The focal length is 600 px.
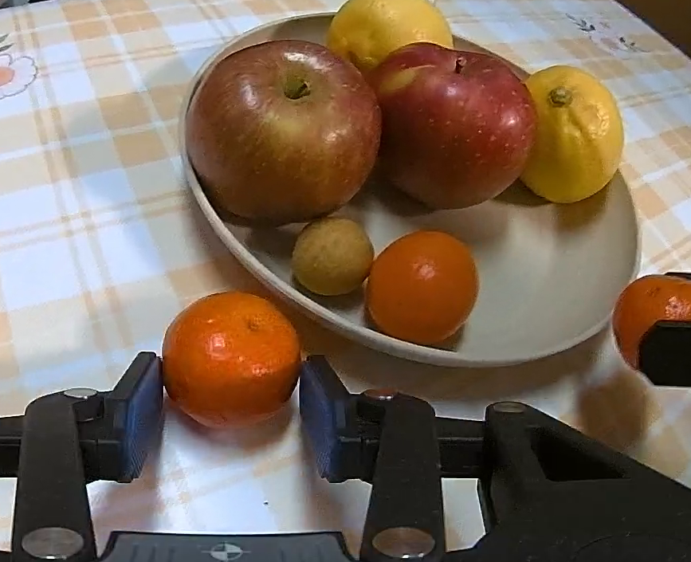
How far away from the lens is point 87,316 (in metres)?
0.18

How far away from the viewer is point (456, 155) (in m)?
0.20

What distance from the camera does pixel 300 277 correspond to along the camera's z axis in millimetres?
192

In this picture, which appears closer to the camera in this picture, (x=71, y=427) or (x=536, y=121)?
(x=71, y=427)

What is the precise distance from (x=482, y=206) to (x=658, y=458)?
12.9 cm

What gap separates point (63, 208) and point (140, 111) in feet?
0.22

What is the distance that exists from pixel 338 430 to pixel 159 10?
0.28 meters

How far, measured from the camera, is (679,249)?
27.6cm

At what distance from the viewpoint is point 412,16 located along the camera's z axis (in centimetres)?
23.9

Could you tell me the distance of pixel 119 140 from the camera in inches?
9.07

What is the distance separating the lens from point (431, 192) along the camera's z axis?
8.46 inches

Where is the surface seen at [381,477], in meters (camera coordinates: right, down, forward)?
(0.006, 0.028, 0.083)

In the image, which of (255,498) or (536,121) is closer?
(255,498)

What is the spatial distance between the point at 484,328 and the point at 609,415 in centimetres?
6.2

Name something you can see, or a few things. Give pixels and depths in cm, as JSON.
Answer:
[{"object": "small tan fruit", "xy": [332, 255], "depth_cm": 18.7}, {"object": "tangerine", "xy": [231, 359], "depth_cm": 14.9}, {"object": "beige plate", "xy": [543, 316], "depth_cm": 21.6}]

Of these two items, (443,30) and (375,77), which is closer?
(375,77)

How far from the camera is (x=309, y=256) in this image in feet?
0.62

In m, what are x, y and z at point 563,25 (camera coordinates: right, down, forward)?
(0.177, -0.190, 0.410)
